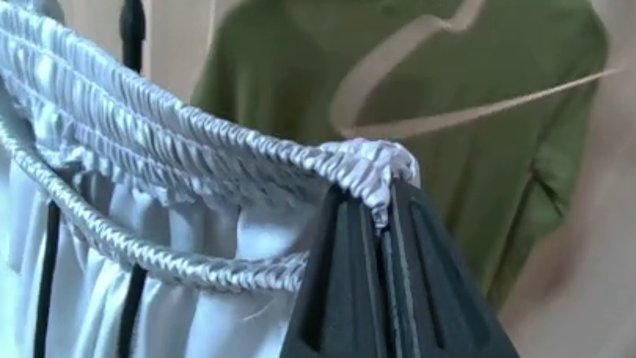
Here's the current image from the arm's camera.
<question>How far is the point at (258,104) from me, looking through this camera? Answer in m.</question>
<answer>Maybe 0.490 m.</answer>
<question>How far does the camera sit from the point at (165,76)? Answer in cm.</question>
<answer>Maybe 87.0 cm.</answer>
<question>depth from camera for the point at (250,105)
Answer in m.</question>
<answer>It's about 0.490 m away.</answer>
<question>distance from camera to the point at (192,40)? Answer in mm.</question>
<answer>Maybe 818 mm.</answer>
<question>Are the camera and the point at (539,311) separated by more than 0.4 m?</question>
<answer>yep</answer>
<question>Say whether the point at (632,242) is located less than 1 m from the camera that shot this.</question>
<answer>yep</answer>
